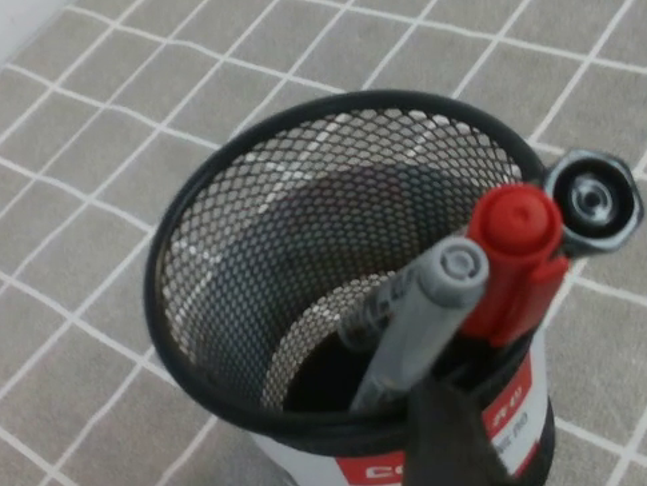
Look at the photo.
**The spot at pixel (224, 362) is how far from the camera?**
8.2 inches

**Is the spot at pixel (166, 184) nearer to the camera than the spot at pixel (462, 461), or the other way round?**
The spot at pixel (462, 461)

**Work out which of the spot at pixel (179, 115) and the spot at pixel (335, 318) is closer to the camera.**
The spot at pixel (335, 318)

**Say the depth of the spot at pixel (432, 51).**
13.8 inches

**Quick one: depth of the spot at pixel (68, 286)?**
12.7 inches

